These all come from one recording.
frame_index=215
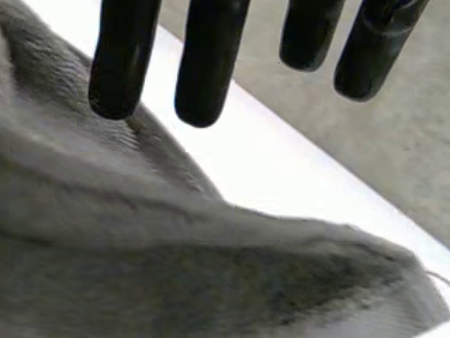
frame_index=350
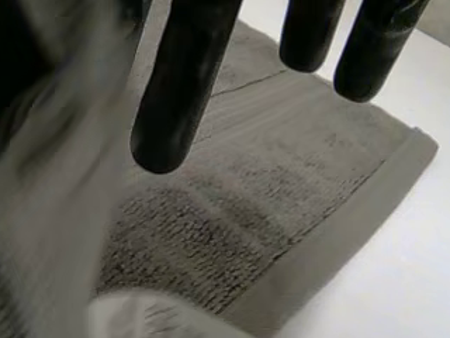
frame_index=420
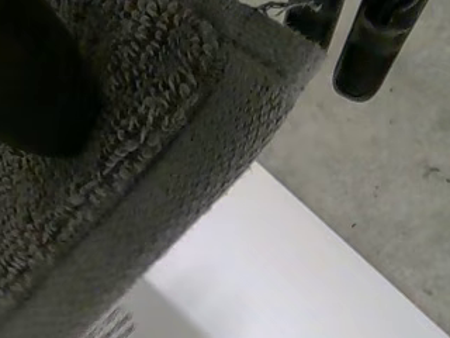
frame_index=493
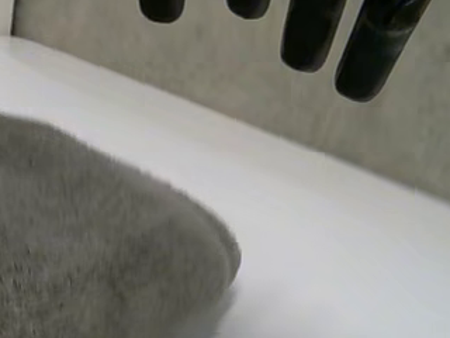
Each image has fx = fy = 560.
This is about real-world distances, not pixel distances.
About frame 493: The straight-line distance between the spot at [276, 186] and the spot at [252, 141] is 10.6 centimetres.
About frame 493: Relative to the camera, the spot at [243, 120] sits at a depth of 73.9 centimetres.
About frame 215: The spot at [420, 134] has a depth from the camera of 62.6 centimetres.
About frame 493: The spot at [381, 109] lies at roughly 66.6 centimetres from the camera.
